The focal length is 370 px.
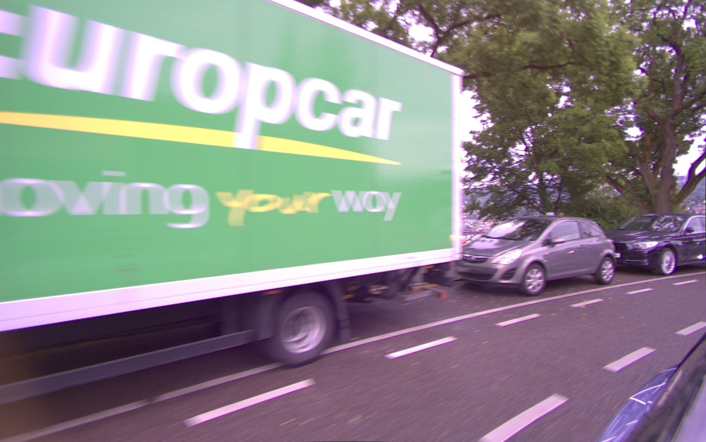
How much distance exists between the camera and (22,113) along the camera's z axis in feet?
7.09

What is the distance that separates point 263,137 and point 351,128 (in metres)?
1.02

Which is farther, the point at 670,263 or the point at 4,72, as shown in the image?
the point at 670,263

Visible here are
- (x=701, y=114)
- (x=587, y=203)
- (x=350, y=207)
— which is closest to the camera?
(x=350, y=207)

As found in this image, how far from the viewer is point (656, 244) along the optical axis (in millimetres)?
9238

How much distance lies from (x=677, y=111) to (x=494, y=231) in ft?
57.7

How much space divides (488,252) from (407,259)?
11.0 ft

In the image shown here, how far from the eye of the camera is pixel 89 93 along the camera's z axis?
93.1 inches

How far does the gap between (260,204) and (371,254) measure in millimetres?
1385

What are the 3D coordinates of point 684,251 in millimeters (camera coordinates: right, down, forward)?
(8850, 888, 9618)

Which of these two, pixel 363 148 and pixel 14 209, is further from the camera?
pixel 363 148

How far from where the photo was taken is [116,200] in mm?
2475

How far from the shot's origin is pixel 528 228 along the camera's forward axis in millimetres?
8925

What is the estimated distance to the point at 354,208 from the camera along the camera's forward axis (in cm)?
379

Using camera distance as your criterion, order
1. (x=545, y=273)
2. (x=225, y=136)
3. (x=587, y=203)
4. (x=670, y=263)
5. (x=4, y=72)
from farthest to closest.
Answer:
(x=587, y=203) > (x=670, y=263) > (x=545, y=273) > (x=225, y=136) > (x=4, y=72)

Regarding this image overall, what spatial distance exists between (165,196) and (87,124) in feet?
2.12

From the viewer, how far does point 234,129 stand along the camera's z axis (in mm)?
3003

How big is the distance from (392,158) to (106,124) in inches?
107

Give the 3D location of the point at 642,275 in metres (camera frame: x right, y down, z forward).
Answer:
(7.16, 1.37, 8.88)

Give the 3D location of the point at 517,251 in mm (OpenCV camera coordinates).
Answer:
(3167, 616, 6842)

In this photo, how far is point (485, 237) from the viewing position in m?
7.84

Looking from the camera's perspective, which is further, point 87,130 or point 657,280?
point 657,280

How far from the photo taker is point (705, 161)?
1861cm
